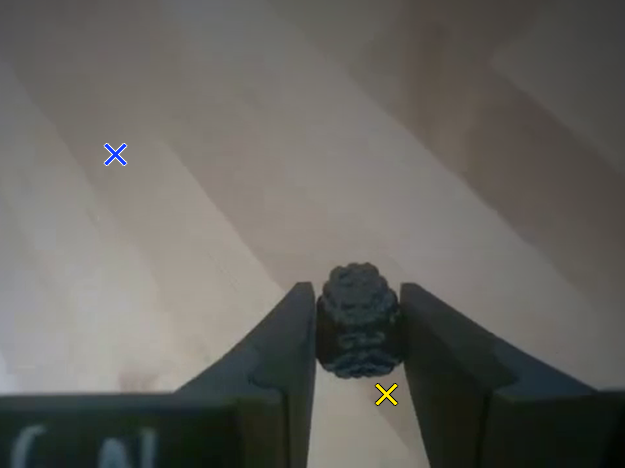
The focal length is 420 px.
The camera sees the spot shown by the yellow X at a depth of eighteen centimetres.
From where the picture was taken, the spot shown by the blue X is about twenty-four centimetres away.
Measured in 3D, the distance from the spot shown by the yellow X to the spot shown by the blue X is nineteen centimetres.
